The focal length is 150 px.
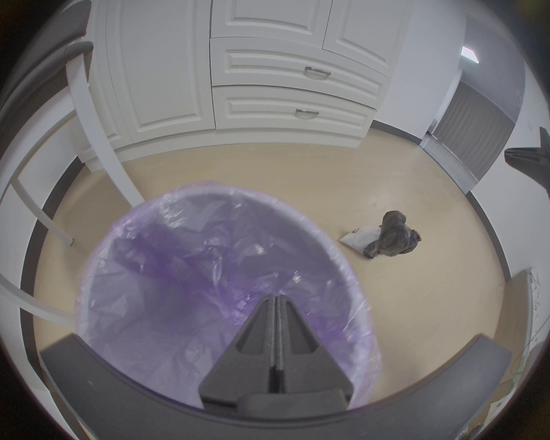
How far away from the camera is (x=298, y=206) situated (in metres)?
0.455

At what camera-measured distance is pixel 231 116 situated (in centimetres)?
52.3

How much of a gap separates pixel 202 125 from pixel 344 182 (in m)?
0.640

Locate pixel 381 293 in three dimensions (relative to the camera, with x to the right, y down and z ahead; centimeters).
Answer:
(28.5, 19.3, 31.8)

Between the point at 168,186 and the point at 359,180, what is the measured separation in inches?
30.12

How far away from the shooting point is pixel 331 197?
49.8 cm

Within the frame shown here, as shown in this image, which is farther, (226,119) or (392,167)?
(392,167)

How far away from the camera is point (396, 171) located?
2.380 ft

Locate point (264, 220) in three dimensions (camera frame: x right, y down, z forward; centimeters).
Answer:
(-0.9, -0.1, 13.4)

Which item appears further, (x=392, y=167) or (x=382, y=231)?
(x=392, y=167)

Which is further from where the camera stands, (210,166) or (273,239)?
(210,166)

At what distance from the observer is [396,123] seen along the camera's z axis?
45.71 inches

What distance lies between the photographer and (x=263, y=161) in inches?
22.80

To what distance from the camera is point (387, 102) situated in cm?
96.8

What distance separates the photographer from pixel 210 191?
12.4cm

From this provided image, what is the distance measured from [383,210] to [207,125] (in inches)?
31.55

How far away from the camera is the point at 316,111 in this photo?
56.3 centimetres

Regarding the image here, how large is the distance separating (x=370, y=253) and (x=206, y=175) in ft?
1.906

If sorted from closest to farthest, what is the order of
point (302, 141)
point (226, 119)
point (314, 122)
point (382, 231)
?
point (382, 231)
point (226, 119)
point (314, 122)
point (302, 141)

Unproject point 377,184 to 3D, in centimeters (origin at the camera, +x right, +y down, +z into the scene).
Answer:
(47.6, -16.7, 59.4)

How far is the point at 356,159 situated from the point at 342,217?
1.544 ft

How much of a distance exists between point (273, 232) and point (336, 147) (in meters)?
0.816

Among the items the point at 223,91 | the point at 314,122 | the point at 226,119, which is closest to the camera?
the point at 223,91
